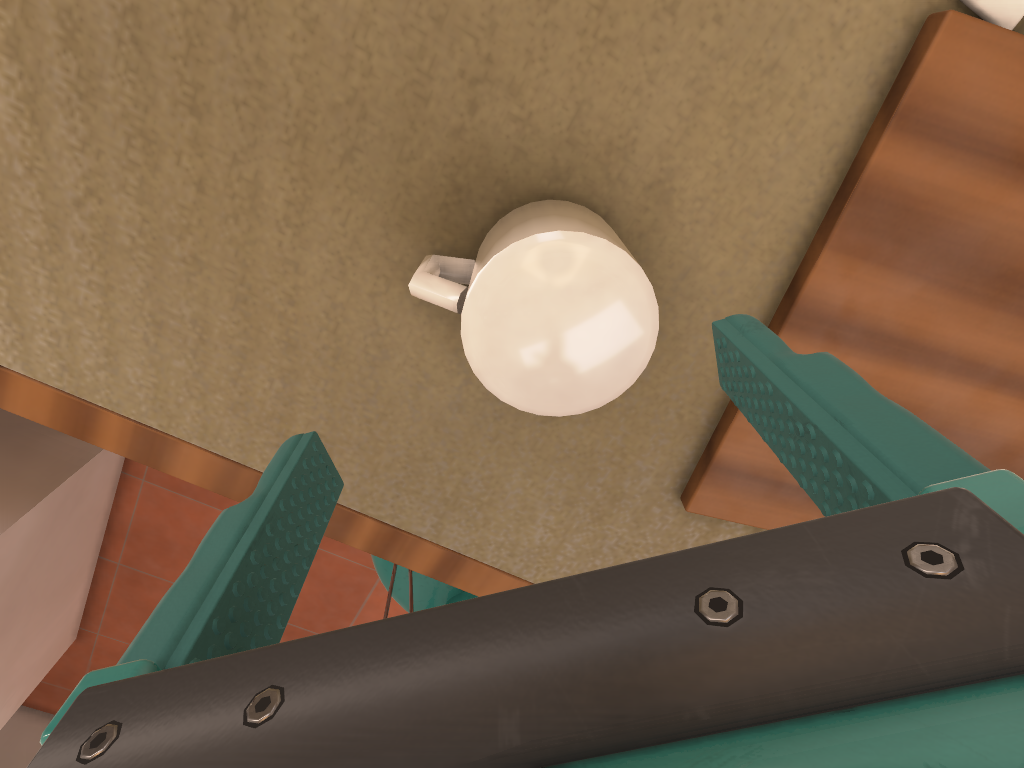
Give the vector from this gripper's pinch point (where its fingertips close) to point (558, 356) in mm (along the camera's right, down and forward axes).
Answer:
(17, -17, 59)

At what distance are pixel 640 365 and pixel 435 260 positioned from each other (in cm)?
10.3

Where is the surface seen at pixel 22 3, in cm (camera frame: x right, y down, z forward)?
(-20.3, -15.8, 22.6)

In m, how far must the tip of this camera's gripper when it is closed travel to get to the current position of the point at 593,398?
0.074

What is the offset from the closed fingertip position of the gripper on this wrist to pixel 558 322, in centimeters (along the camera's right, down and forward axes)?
(1.6, -3.0, 5.3)

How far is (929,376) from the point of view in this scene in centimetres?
28.5

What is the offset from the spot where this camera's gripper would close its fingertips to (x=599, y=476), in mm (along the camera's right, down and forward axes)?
(52, 50, 181)

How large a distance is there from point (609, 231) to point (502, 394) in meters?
0.080

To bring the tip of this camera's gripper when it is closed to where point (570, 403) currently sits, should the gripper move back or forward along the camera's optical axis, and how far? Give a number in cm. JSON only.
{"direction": "forward", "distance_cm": 6.8}

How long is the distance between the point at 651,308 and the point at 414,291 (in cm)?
9.5

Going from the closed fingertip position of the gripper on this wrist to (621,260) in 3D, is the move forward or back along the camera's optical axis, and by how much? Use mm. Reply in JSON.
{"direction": "forward", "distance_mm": 42}

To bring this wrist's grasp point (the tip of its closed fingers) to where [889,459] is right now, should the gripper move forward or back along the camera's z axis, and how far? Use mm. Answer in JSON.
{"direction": "back", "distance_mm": 70}

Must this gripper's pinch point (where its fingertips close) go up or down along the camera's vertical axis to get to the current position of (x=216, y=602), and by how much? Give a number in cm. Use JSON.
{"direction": "down", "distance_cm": 3.3}

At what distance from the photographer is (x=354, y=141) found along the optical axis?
249 mm

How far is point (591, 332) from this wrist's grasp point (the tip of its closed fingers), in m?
0.067

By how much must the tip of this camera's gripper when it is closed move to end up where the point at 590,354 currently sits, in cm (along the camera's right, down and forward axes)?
(2.9, -1.8, 5.8)

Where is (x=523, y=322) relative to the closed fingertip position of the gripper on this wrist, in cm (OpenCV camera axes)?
(0.3, -3.0, 5.3)

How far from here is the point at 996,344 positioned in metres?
0.276

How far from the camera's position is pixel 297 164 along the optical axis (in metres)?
0.254

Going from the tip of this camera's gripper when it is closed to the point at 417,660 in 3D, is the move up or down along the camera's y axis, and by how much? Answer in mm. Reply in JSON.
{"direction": "down", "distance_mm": 24}
